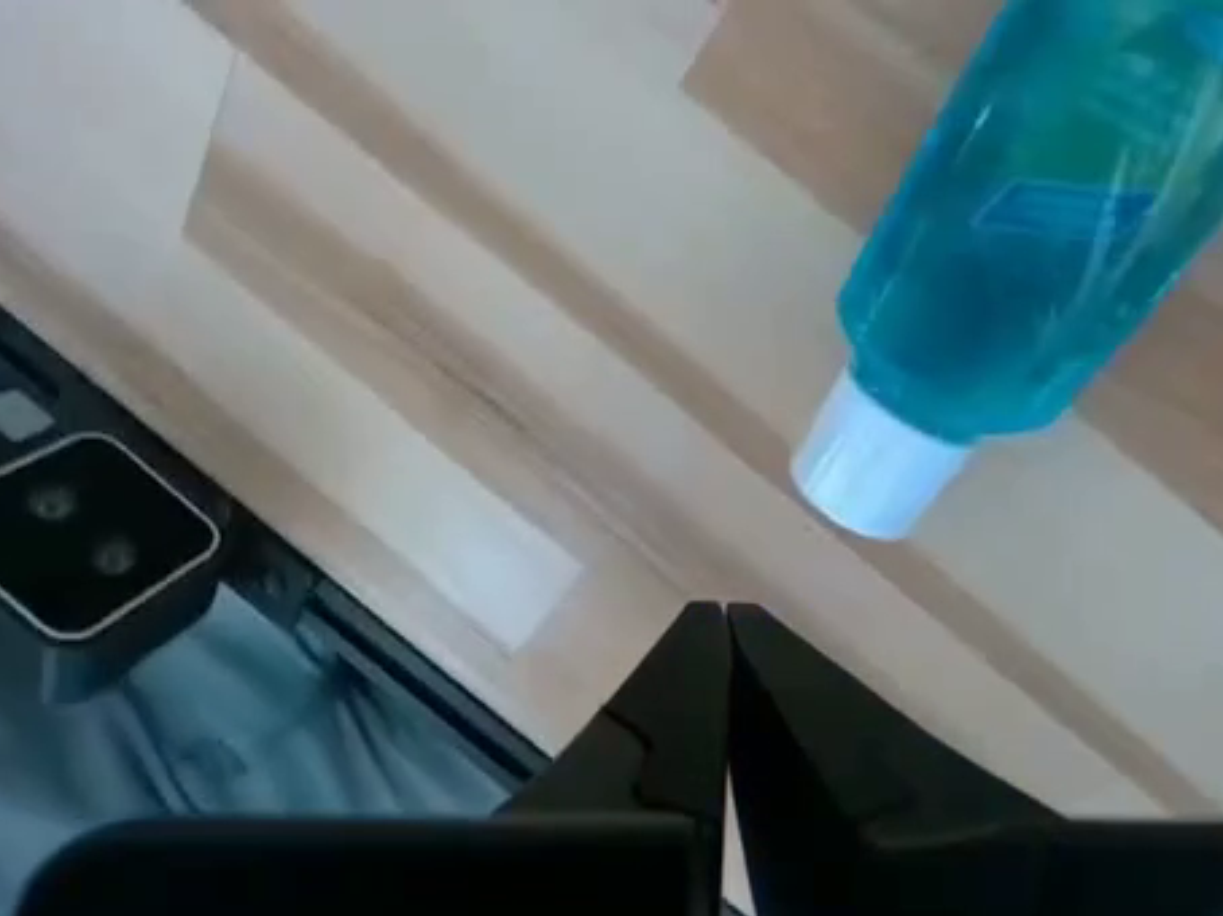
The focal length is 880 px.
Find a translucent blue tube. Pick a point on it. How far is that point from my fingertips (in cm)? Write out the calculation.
Where the fingertips would meet: at (728, 636), depth ≈ 10.9 cm
Translucent blue tube: at (1073, 219), depth ≈ 10.4 cm
Ahead = object depth − fingertip depth = 10.4 − 10.9 = -0.5 cm
Right of the fingertips ≈ 4.1 cm
Down from the fingertips ≈ -5.1 cm
Total distance = √(ahead² + right² + down²) = √((-0.5)² + 4.1² + (-5.1)²) = 6.6 cm
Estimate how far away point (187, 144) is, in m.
0.17
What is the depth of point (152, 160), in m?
0.18
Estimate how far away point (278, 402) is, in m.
0.19
